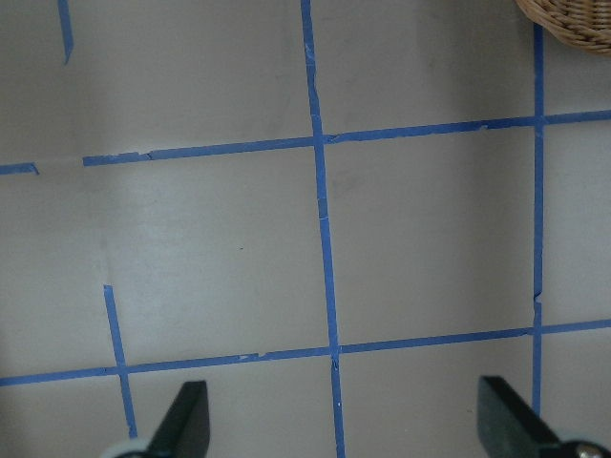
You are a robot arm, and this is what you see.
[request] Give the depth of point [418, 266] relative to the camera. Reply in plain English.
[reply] Looking through the camera, point [418, 266] is about 498 mm away.
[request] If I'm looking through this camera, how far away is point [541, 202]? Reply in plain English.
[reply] Measured from the camera, point [541, 202] is 489 mm away.
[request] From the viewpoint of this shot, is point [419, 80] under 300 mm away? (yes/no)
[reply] No.
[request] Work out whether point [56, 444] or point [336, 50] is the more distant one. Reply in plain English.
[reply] Comparing point [56, 444] with point [336, 50], the object at greater depth is point [56, 444].
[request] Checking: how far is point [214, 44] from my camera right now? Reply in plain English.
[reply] The camera's distance to point [214, 44] comes out to 450 mm.
